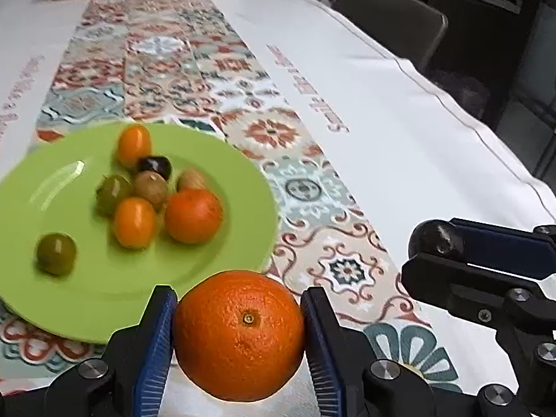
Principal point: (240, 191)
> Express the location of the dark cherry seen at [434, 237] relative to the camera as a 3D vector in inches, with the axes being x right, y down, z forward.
(3.1, 0.6, 5.5)
